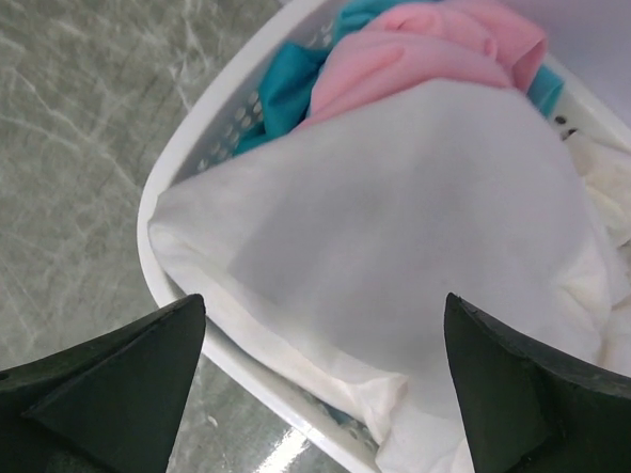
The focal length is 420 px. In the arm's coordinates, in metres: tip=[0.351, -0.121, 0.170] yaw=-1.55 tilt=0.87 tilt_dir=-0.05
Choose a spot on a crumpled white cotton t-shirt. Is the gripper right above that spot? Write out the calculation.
Crumpled white cotton t-shirt: pixel (393, 214)
Spot straight below the gripper: (320, 297)
Error right in the image ≈ 0.031 m
Error up in the image ≈ 0.035 m
Image right, in the arm's axes = (cos(yaw), sin(yaw)) = (cos(-1.55), sin(-1.55)) = (0.021, -1.000)
Image up, in the arm's axes = (-sin(yaw), cos(yaw)) = (1.000, 0.021)
Move = error right * image right + error up * image up = 0.031 * (0.021, -1.000) + 0.035 * (1.000, 0.021) = (0.036, -0.030) m
Goal = tip + move = (0.351, -0.121) + (0.036, -0.030) = (0.387, -0.151) m
Distance to move = sqrt(0.036^2 + (-0.030)^2) = 0.047 m
Lined up (within 0.02 m)? 0.047 >= 0.02, so no
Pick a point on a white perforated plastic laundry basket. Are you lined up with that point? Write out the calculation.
White perforated plastic laundry basket: pixel (213, 107)
Spot straight below the gripper: (320, 297)
Error right in the image ≈ -0.052 m
Error up in the image ≈ 0.090 m
Image right, in the arm's axes = (cos(yaw), sin(yaw)) = (cos(-1.55), sin(-1.55)) = (0.021, -1.000)
Image up, in the arm's axes = (-sin(yaw), cos(yaw)) = (1.000, 0.021)
Move = error right * image right + error up * image up = -0.052 * (0.021, -1.000) + 0.090 * (1.000, 0.021) = (0.089, 0.054) m
Goal = tip + move = (0.351, -0.121) + (0.089, 0.054) = (0.440, -0.067) m
Distance to move = sqrt(0.089^2 + 0.054^2) = 0.104 m
Lined up (within 0.02 m)? 0.104 >= 0.02, so no
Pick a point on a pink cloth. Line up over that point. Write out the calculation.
Pink cloth: pixel (414, 48)
Spot straight below the gripper: (320, 297)
Error right in the image ≈ 0.041 m
Error up in the image ≈ 0.108 m
Image right, in the arm's axes = (cos(yaw), sin(yaw)) = (cos(-1.55), sin(-1.55)) = (0.021, -1.000)
Image up, in the arm's axes = (-sin(yaw), cos(yaw)) = (1.000, 0.021)
Move = error right * image right + error up * image up = 0.041 * (0.021, -1.000) + 0.108 * (1.000, 0.021) = (0.109, -0.039) m
Goal = tip + move = (0.351, -0.121) + (0.109, -0.039) = (0.460, -0.160) m
Distance to move = sqrt(0.109^2 + (-0.039)^2) = 0.116 m
Lined up before moving (within 0.02 m)? 0.116 >= 0.02, so no
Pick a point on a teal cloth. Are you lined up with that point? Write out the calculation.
Teal cloth: pixel (287, 90)
Spot straight below the gripper: (320, 297)
Error right in the image ≈ -0.016 m
Error up in the image ≈ 0.103 m
Image right, in the arm's axes = (cos(yaw), sin(yaw)) = (cos(-1.55), sin(-1.55)) = (0.021, -1.000)
Image up, in the arm's axes = (-sin(yaw), cos(yaw)) = (1.000, 0.021)
Move = error right * image right + error up * image up = -0.016 * (0.021, -1.000) + 0.103 * (1.000, 0.021) = (0.103, 0.018) m
Goal = tip + move = (0.351, -0.121) + (0.103, 0.018) = (0.454, -0.103) m
Distance to move = sqrt(0.103^2 + 0.018^2) = 0.105 m
Lined up (within 0.02 m)? 0.105 >= 0.02, so no
